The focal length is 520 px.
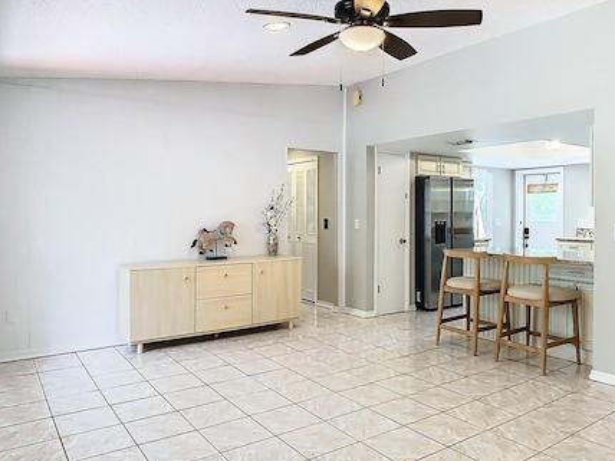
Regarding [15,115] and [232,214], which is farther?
[232,214]

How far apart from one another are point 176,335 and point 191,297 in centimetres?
37

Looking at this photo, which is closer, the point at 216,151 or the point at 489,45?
the point at 489,45

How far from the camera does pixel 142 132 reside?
5202mm

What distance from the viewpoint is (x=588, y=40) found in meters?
3.77

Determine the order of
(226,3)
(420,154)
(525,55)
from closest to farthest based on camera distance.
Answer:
(226,3)
(525,55)
(420,154)

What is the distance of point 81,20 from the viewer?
3212mm

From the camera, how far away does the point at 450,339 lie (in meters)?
5.14

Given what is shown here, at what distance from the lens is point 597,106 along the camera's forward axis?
3.78 meters

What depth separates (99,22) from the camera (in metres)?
3.26

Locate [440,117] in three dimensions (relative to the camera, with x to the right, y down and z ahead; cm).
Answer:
(131, -112, 507)

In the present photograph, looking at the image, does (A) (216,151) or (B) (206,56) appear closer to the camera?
(B) (206,56)

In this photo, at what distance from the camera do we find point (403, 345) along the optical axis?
4939 millimetres

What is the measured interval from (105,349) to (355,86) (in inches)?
157

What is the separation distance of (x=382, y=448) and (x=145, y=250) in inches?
130

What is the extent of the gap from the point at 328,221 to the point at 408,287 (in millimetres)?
1332

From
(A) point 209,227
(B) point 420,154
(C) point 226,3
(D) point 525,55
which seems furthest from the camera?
(B) point 420,154

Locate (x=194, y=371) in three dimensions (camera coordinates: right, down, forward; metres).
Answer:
(-0.90, 1.13, 4.28)

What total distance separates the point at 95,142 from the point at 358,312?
3448 mm

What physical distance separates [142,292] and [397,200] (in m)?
3.22

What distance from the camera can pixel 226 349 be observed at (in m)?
4.92

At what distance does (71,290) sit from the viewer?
4.93 meters

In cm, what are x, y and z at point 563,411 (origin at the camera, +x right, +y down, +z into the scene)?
(164, 115, 328)
